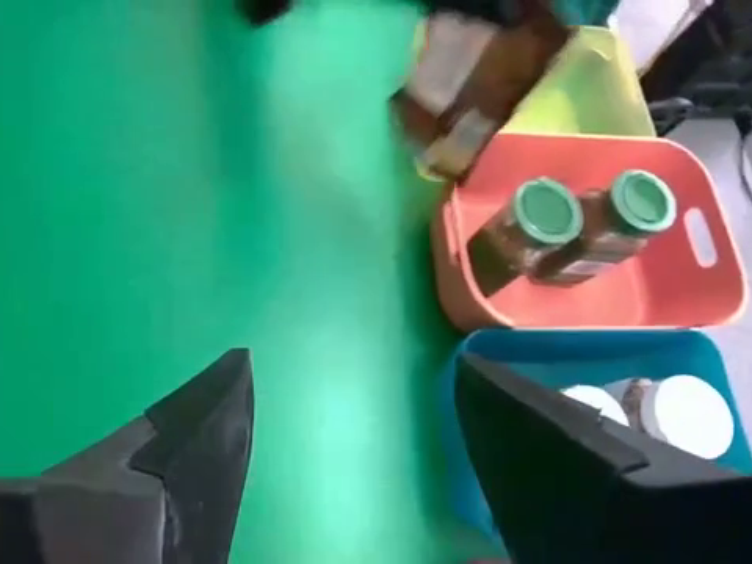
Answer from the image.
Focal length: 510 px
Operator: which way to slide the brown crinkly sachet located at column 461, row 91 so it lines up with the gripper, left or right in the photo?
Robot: Left
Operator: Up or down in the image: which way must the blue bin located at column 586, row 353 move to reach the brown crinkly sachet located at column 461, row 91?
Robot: Up
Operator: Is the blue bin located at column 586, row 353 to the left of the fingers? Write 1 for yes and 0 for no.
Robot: 0
